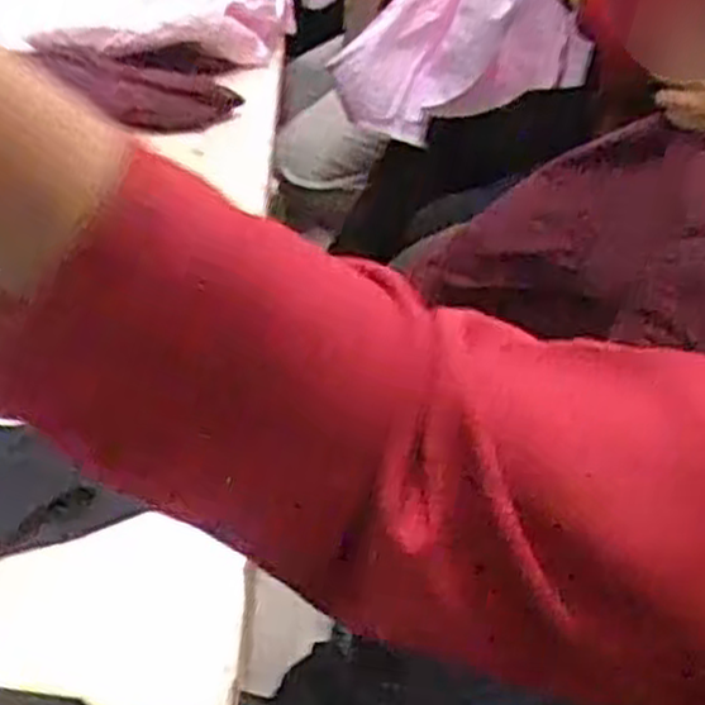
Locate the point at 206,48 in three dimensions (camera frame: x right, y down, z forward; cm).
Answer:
(-17.0, -35.6, 120.1)

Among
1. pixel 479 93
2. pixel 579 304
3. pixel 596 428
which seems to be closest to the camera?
pixel 596 428

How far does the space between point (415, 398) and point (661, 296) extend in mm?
708

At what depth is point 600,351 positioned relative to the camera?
31.5 cm

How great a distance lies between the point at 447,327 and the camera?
332 millimetres

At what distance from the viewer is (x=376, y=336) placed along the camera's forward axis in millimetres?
315

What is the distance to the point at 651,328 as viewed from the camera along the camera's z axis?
0.991 m

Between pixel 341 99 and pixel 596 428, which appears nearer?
pixel 596 428

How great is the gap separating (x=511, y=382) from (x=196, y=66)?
0.995 m

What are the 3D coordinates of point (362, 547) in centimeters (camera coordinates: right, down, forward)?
(0.3, 6.0, 31.4)

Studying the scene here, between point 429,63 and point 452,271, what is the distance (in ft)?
2.070

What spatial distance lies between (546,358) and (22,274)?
0.160 meters

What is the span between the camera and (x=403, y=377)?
314 mm

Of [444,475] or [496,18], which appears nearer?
[444,475]

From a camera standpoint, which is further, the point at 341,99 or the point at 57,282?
the point at 341,99

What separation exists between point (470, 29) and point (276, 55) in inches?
10.97

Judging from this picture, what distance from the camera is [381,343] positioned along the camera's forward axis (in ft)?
1.037

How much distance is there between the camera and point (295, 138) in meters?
1.626

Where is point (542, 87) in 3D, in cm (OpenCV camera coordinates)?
(28.6, -39.7, 153.2)

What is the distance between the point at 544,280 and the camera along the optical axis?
3.228 ft

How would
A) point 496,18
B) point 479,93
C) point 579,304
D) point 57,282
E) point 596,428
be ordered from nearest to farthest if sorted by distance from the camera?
point 57,282, point 596,428, point 579,304, point 496,18, point 479,93

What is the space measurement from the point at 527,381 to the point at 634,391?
34 mm

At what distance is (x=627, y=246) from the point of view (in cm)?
93.3
